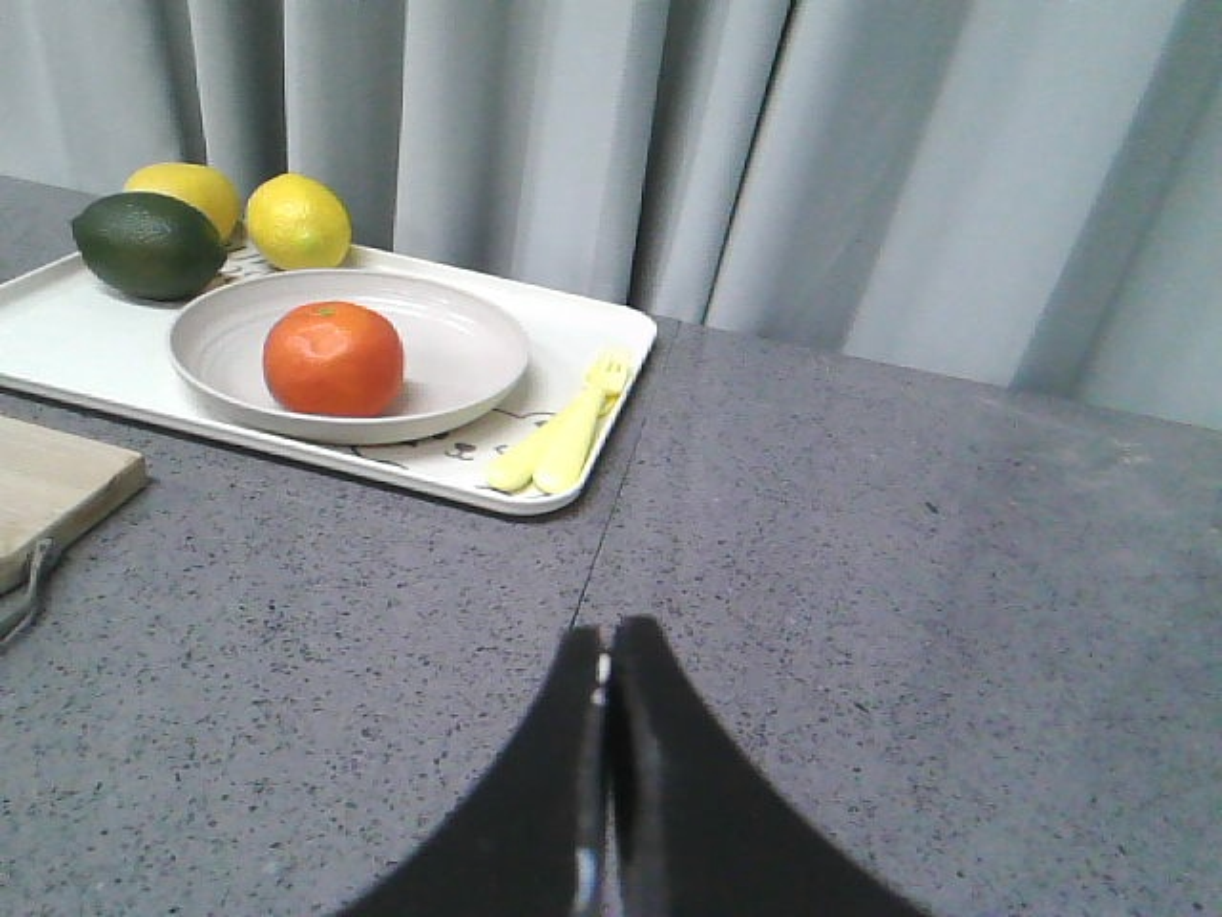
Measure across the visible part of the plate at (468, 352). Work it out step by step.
True size ~ 19.5 cm
Edges: (170, 357), (527, 357)
Size in the image = 527 - 170 = 357 px
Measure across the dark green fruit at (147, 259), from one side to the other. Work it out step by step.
True size ~ 6.2 cm
Edges: (147, 193), (147, 297)
Size in the image = 297 - 193 = 104 px
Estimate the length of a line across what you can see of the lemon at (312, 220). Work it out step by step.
True size ~ 6.6 cm
Edges: (247, 220), (350, 220)
Size in the image = 350 - 247 = 103 px
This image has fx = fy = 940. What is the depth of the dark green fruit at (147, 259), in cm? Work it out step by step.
Depth = focal length * true size / size in the image = 940 * 6.2 / 104 = 56.0 cm
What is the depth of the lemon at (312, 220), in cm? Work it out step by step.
Depth = focal length * true size / size in the image = 940 * 6.6 / 103 = 60.2 cm
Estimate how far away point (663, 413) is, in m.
0.58
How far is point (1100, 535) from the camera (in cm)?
52.5
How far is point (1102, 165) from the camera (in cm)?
60.2
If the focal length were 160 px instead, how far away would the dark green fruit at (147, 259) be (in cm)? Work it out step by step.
Depth = focal length * true size / size in the image = 160 * 6.2 / 104 = 9.5 cm
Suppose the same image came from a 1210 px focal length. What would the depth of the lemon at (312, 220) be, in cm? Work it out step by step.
Depth = focal length * true size / size in the image = 1210 * 6.6 / 103 = 77.5 cm
